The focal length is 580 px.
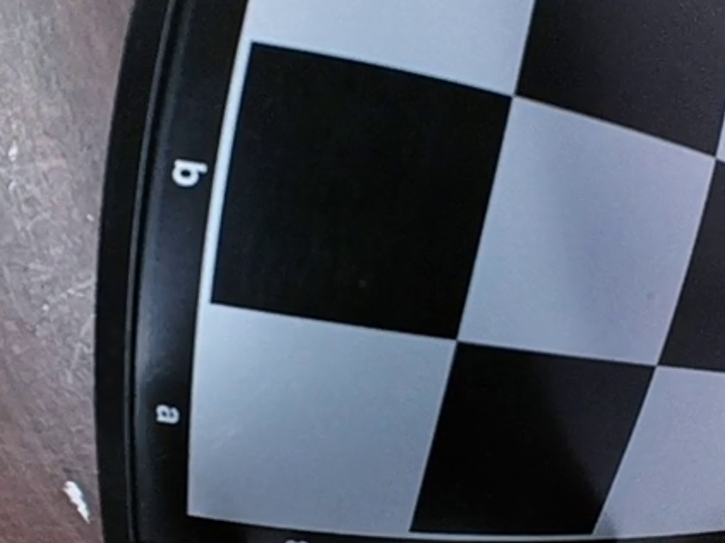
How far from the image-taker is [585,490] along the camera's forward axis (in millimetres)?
83

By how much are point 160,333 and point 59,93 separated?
4.0 centimetres

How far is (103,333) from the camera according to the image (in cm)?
7.2

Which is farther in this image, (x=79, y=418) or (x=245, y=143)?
(x=79, y=418)

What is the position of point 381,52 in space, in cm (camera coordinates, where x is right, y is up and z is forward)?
(0.2, 2.6, 6.5)

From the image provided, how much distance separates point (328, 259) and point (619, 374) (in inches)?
1.78

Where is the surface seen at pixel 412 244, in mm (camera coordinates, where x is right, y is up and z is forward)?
(6, 3, 71)

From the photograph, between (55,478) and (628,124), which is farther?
(55,478)

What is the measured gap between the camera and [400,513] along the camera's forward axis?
8.1 centimetres

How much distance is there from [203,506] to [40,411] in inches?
1.41

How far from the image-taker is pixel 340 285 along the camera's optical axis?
0.07m

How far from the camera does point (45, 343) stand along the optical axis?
3.41 inches

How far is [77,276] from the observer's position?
0.276ft

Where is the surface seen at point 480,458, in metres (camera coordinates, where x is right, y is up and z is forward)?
(0.017, -0.027, 0.080)

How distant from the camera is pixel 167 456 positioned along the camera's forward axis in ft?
0.25

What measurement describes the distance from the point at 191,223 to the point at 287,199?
1.2 cm

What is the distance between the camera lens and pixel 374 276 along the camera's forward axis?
2.84 inches

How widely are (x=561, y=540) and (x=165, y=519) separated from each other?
0.209 ft

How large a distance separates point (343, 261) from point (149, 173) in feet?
0.09

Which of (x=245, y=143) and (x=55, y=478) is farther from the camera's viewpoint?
(x=55, y=478)

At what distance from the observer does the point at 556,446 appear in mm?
80
